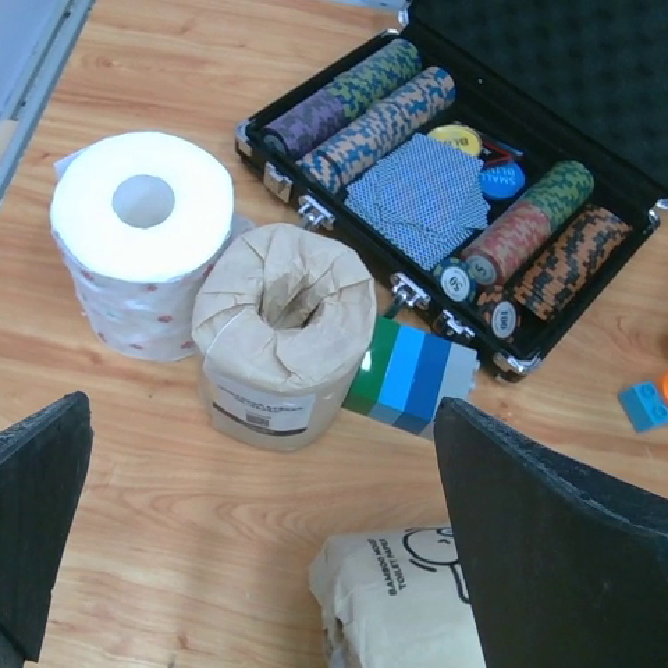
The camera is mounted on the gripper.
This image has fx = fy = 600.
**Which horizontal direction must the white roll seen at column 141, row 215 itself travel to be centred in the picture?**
right

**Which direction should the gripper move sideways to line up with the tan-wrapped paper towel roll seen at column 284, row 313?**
right

